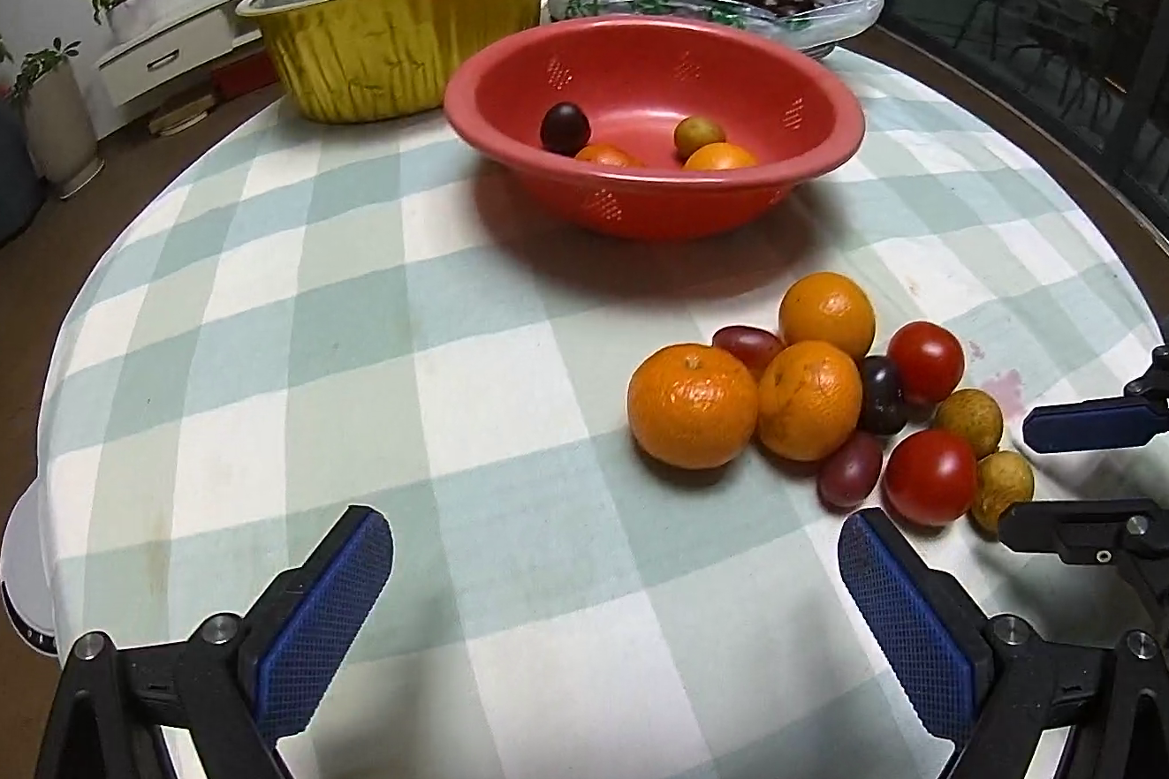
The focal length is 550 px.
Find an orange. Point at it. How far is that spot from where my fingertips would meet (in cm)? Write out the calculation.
Where the fingertips would meet: at (611, 499), depth ≈ 13.1 cm
Orange: at (691, 399), depth ≈ 15.0 cm
Forward = object depth - fingertip depth = 15.0 - 13.1 = 1.9 cm
Right of the fingertips ≈ 2.2 cm
Down from the fingertips ≈ -2.3 cm
Straight-line distance = sqrt(forward^2 + right^2 + down^2) = sqrt(1.9^2 + 2.2^2 + (-2.3)^2) = 3.7 cm
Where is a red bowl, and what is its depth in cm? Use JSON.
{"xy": [637, 72], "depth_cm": 30.4}
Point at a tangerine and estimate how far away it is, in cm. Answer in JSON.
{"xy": [823, 307], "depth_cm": 17.8}
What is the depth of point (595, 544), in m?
0.155
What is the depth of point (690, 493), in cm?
16.6
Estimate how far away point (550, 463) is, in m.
0.172
